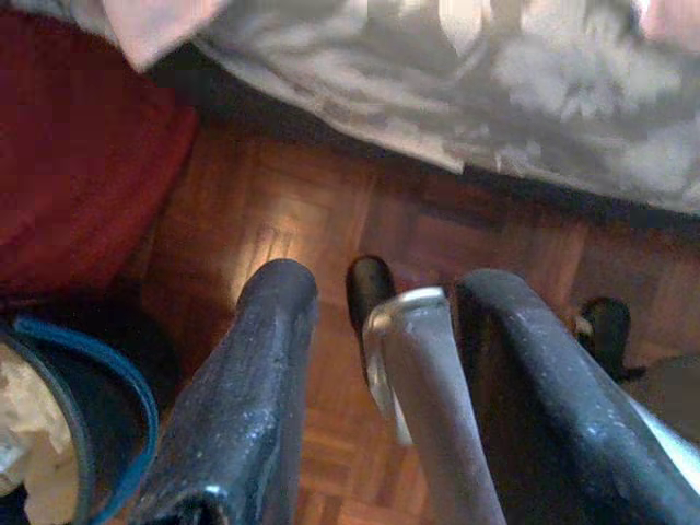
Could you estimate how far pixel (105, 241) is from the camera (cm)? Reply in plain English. Measured from the camera, pixel (105, 241) is 53.6 cm away.
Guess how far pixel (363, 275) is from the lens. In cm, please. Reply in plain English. Relative to the camera, pixel (363, 275) sits at a depth of 61.1 cm.
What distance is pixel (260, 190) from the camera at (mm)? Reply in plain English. The range from the camera to pixel (260, 190) is 630 mm.
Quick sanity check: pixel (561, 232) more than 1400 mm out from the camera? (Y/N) N
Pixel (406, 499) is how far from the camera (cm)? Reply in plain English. The depth of pixel (406, 499) is 66.6 cm.
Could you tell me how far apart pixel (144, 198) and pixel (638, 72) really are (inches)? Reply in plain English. As the crow flies, pixel (144, 198) to pixel (638, 72) is 21.0 in.
